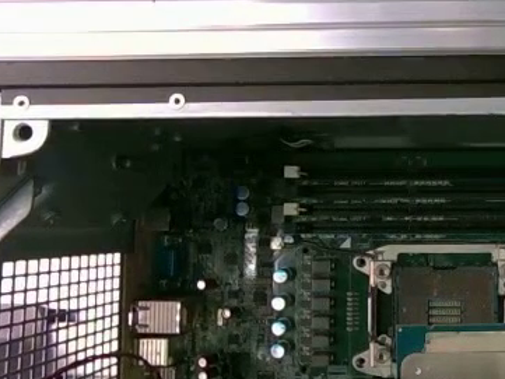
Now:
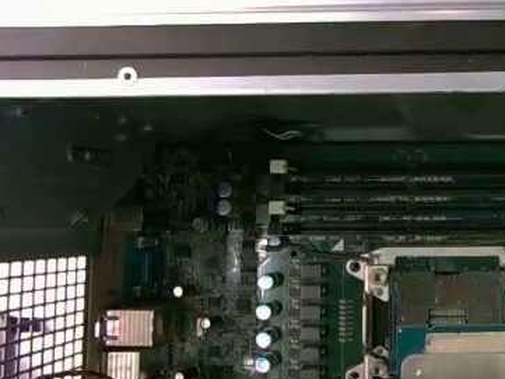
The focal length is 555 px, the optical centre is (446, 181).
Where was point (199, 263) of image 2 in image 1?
[219, 259]
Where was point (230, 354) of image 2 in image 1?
[247, 342]
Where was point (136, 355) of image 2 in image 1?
[165, 342]
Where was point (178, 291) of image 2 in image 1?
[201, 284]
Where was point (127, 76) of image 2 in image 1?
[177, 101]
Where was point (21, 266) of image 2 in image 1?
[69, 261]
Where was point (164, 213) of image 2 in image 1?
[187, 213]
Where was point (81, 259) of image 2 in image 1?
[117, 255]
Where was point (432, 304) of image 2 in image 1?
[431, 296]
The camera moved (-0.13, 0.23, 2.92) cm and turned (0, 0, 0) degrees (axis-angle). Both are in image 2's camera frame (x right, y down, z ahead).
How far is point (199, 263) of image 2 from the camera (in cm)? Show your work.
Same point in image 1: (219, 259)
Lens distortion: small
Corrected for the turn = (219, 259) rotated by (0, 0, 0) degrees = (219, 259)
Shift in x = 219 − 199 = 20 px
Pixels from centre = 219 − 446 = -227 px
Depth = (focal length × move right − pixels from centre × move ahead) ÷ shift = (555 × (-0.13) − (-227) × 2.92) ÷ 20 = (-72.15 − (-662.84)) ÷ 20 = 590.69 ÷ 20 = 29.5 cm
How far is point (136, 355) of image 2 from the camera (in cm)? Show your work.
Same point in image 1: (165, 342)
Lens distortion: small
Corrected for the turn = (165, 342) rotated by (0, 0, 0) degrees = (165, 342)
Shift in x = 165 − 136 = 29 px
Pixels from centre = 165 − 446 = -281 px
Depth = (focal length × move right − pixels from centre × move ahead) ÷ shift = (555 × (-0.13) − (-281) × 2.92) ÷ 29 = (-72.15 − (-820.52)) ÷ 29 = 748.37 ÷ 29 = 25.8 cm
